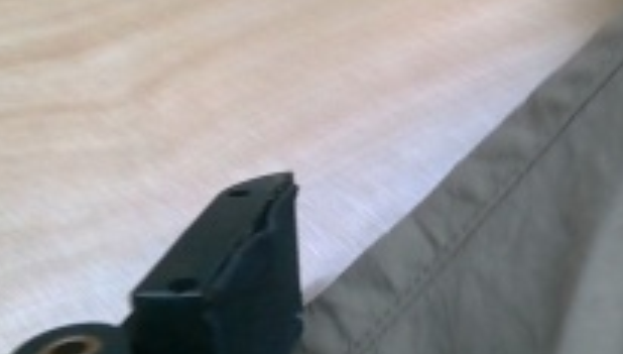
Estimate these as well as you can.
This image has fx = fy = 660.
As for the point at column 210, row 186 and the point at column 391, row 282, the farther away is the point at column 210, row 186.
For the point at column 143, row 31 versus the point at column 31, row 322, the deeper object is the point at column 143, row 31.
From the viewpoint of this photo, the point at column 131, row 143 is 13.3 centimeters away.
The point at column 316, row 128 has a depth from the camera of 13.2 centimeters.
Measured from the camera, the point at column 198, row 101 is 13.7 centimeters away.
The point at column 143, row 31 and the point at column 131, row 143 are 2.7 centimeters apart.
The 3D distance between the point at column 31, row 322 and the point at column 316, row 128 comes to 6.0 centimeters.
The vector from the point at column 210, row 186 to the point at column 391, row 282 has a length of 4.8 centimeters.
